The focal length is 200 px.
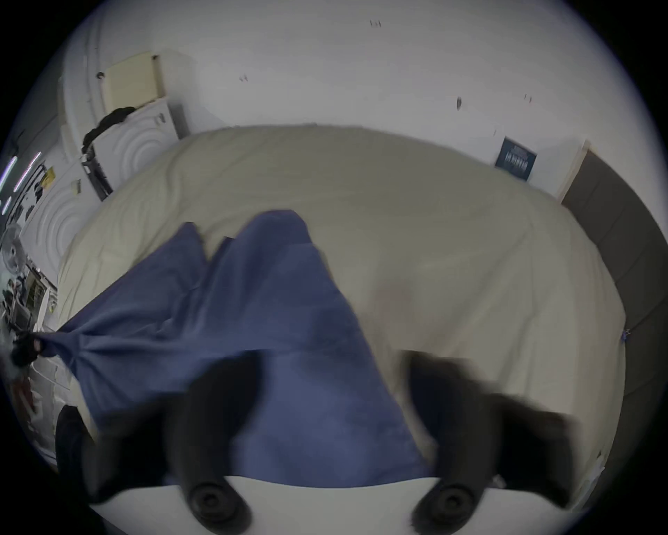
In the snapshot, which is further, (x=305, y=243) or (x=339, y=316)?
(x=305, y=243)

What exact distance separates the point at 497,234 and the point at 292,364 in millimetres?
374

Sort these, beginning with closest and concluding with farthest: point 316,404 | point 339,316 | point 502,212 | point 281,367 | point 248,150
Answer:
point 316,404
point 281,367
point 339,316
point 502,212
point 248,150

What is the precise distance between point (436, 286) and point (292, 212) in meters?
0.225

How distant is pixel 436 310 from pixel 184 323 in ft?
1.024

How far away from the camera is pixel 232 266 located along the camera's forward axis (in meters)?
0.247

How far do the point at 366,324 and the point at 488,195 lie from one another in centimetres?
43.1

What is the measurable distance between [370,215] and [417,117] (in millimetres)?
647

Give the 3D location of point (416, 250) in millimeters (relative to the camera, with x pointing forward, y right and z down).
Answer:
(247, 109, -23)

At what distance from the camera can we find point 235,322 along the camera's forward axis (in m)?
0.211

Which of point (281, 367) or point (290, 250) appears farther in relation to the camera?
point (290, 250)

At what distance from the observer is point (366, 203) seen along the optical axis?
1.004 ft

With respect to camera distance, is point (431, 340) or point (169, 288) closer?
point (431, 340)

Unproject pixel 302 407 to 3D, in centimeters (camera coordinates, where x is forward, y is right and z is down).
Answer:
(16.1, -3.1, 13.7)

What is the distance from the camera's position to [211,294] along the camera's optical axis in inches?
8.84

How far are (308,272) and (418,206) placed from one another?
0.708ft

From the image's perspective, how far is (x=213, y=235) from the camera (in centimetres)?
26.8

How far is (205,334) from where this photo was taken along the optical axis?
7.78 inches

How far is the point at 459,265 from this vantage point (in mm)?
231

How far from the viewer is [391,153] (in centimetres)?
45.6

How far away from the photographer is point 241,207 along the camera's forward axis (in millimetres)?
306

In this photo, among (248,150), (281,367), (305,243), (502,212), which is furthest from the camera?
(248,150)

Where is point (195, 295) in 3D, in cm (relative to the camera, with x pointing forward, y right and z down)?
(22.8, -19.2, 3.8)
